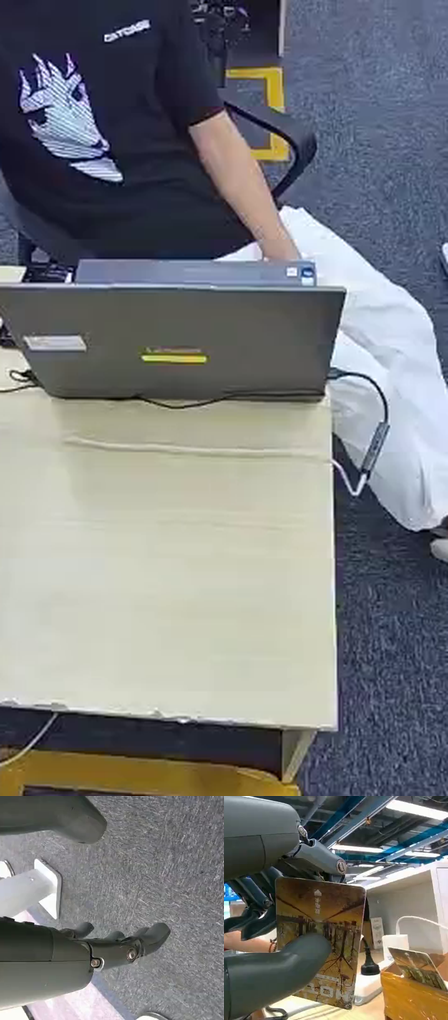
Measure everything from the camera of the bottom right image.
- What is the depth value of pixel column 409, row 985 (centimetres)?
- 21.6 cm.
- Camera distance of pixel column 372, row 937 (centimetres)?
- 85.3 cm.
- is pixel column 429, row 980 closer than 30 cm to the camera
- Yes.
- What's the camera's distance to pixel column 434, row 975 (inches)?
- 7.2 in.
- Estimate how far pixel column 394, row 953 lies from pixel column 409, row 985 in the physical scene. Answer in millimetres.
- 37 mm.
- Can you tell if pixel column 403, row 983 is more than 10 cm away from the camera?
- Yes.
